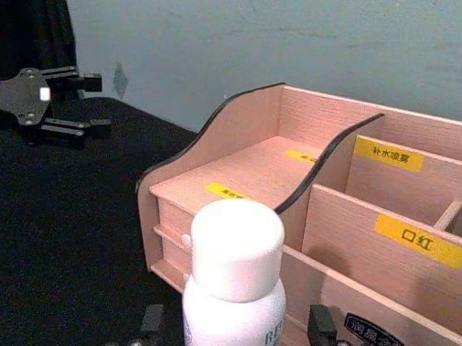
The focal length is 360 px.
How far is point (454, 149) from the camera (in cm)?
27.8
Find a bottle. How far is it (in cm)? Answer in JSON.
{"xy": [233, 301], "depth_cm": 13.6}
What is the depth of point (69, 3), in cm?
86.1
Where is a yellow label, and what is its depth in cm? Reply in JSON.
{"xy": [445, 252], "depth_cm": 20.1}
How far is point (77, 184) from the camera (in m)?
0.48
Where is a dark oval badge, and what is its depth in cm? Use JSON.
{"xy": [365, 329], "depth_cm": 18.8}
